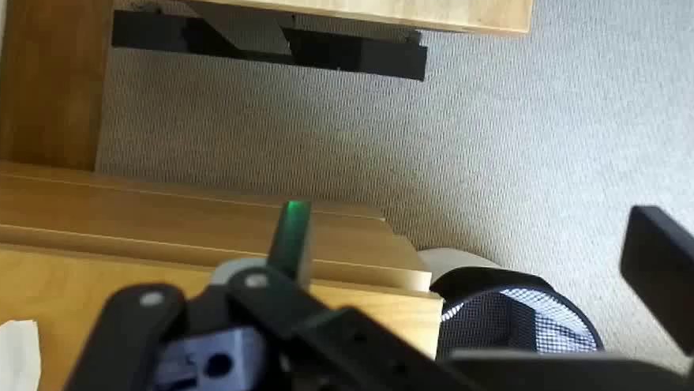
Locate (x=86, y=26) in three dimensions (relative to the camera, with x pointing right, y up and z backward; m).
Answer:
(-0.546, 0.355, -1.210)

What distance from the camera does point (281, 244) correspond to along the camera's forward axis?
13.3 centimetres

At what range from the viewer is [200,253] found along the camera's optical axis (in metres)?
0.566

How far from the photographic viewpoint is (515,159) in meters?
1.254

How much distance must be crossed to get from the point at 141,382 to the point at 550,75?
127.3 cm

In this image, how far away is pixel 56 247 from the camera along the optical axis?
55.8cm

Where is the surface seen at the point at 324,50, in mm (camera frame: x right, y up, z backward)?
(-44, 292, -1150)

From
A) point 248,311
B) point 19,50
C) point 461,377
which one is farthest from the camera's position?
point 19,50

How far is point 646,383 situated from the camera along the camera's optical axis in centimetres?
9.1

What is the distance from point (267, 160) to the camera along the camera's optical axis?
123.5 cm

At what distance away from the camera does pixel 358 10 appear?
1.694ft

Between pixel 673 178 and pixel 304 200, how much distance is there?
2.675 feet

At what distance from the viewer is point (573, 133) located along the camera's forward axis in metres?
1.252

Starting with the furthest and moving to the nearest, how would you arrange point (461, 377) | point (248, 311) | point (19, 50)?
1. point (19, 50)
2. point (248, 311)
3. point (461, 377)

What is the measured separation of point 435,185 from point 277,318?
3.835 feet

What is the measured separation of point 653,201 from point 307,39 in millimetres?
835

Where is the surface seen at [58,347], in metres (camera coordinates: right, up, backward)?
(-0.252, -0.133, -0.520)

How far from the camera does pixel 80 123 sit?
1.214 m

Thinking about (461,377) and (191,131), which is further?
(191,131)

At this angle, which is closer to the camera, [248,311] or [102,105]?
[248,311]

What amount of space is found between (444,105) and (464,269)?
1.367ft

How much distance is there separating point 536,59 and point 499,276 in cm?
55.5
